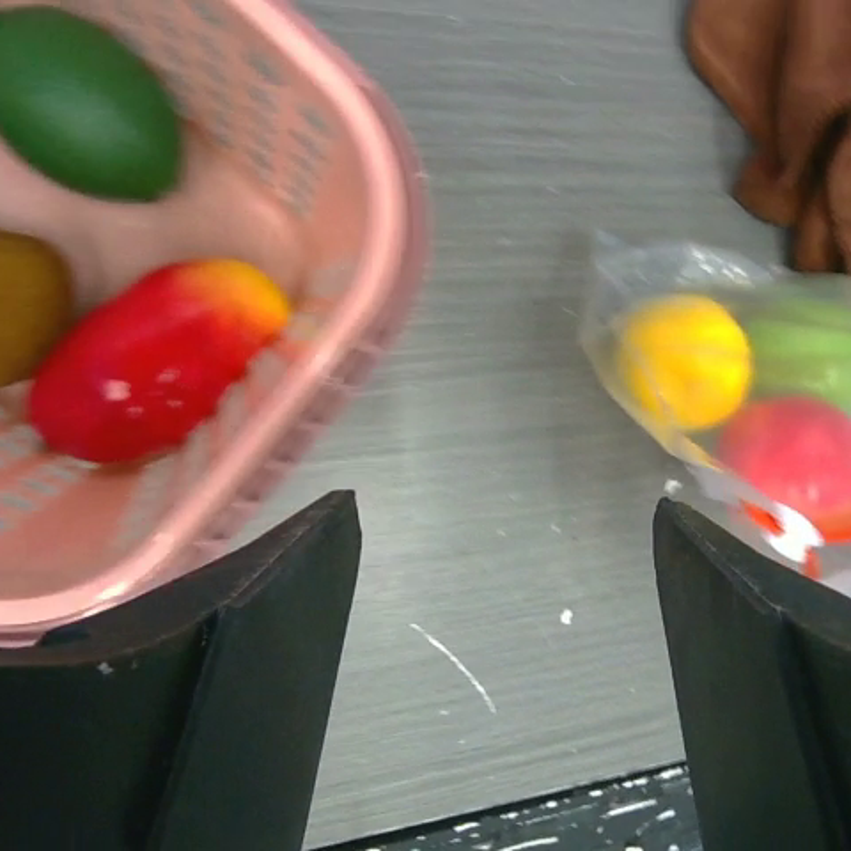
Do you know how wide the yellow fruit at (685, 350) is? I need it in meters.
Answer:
0.069 m
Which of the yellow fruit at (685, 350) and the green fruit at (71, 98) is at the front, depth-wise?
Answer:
The green fruit
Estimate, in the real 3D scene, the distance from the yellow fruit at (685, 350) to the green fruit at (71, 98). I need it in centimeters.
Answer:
28.9 cm
